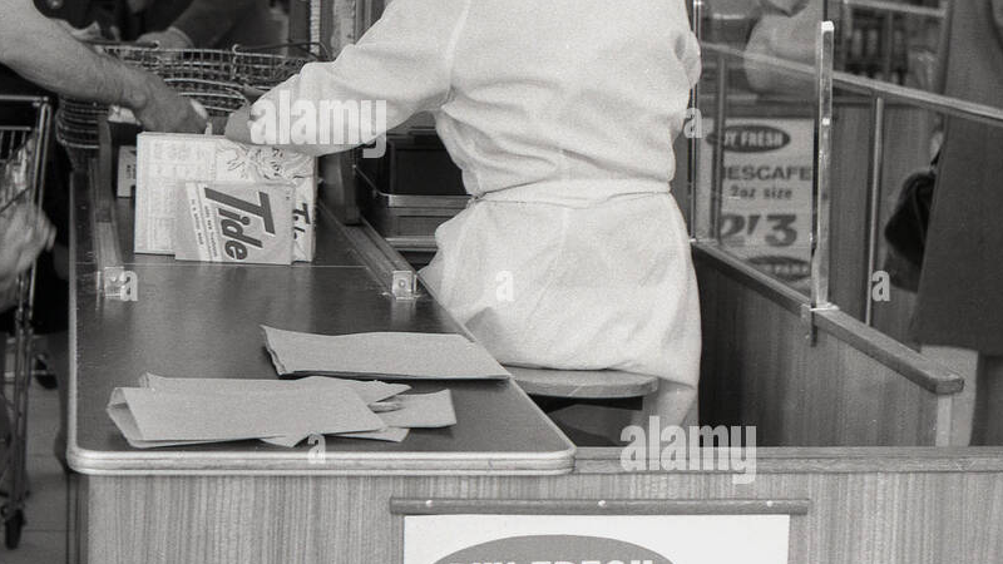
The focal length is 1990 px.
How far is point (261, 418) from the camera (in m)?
2.240
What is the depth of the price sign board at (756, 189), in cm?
376.4
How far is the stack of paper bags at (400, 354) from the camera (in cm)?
251.6
